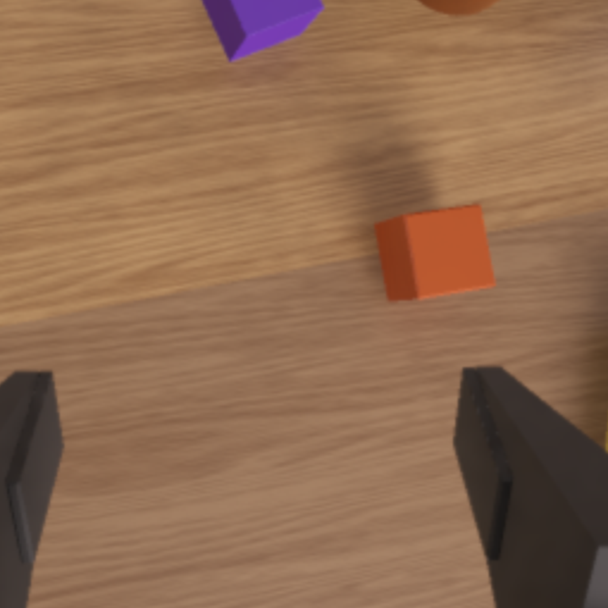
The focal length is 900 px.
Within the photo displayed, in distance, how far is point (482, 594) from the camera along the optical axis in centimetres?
43.1

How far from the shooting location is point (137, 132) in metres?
0.390

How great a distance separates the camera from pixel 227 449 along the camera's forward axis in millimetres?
399

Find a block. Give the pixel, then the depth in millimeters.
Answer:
[435, 253], 389 millimeters

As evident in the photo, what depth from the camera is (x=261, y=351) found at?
1.327ft
